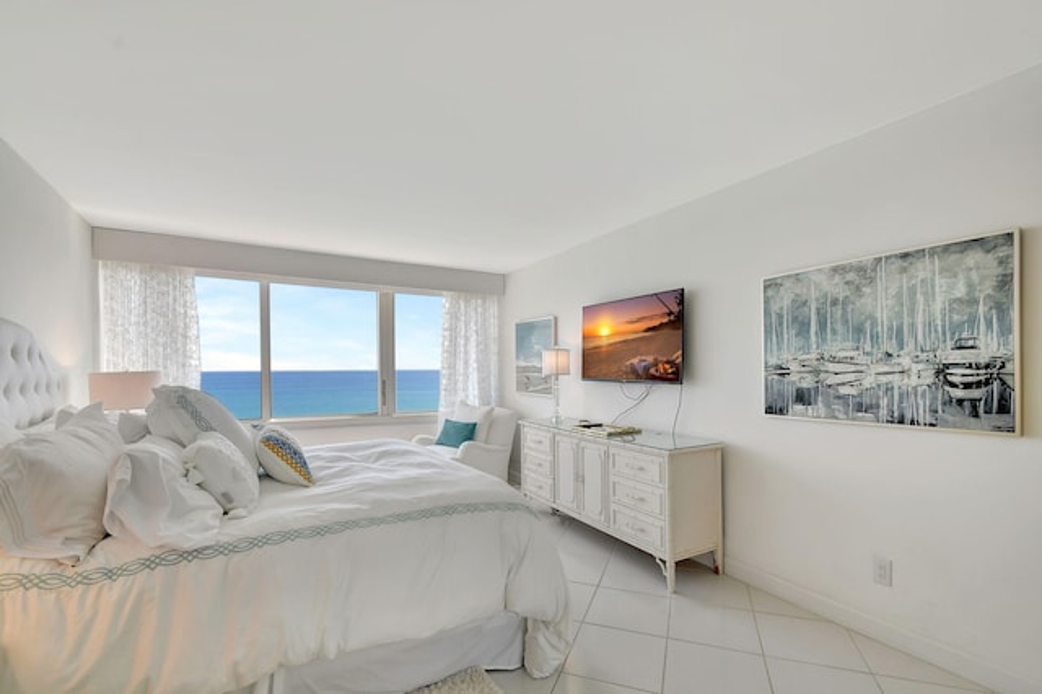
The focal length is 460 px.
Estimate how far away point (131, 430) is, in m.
2.178
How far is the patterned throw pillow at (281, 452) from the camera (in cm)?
227.1
